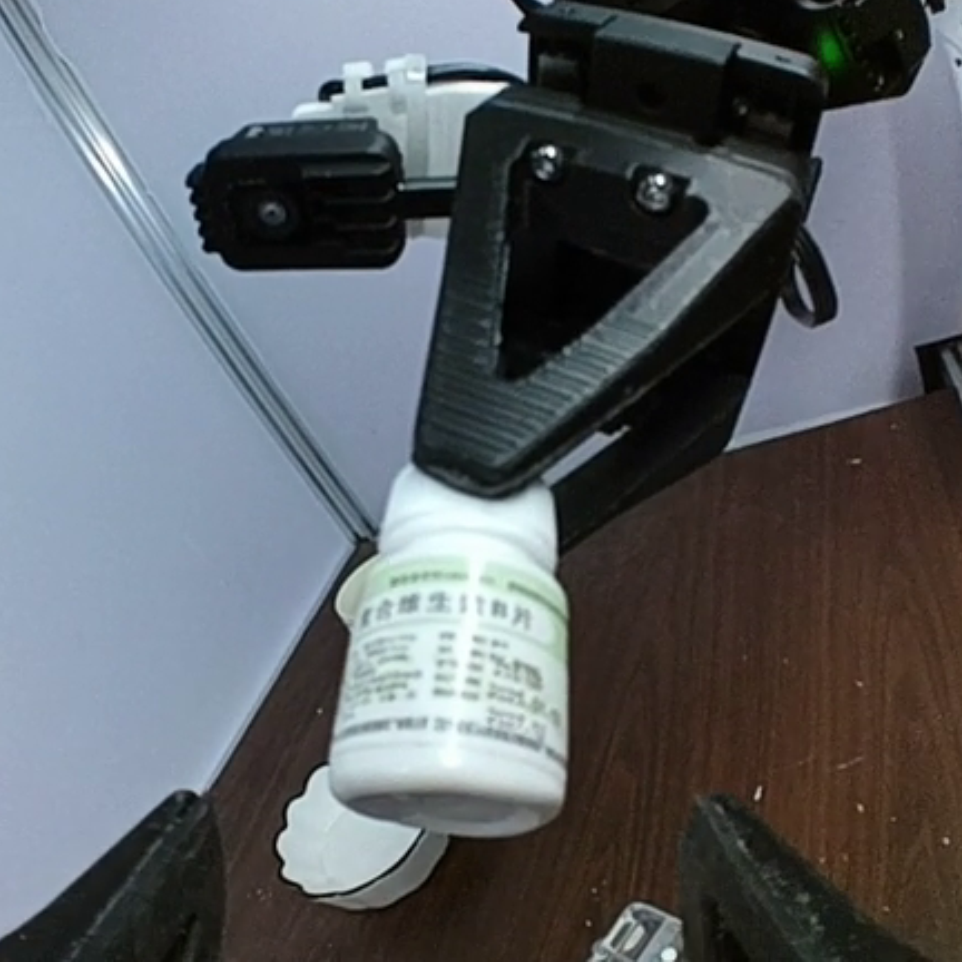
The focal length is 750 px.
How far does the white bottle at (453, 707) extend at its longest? Approximately 4.4 centimetres.
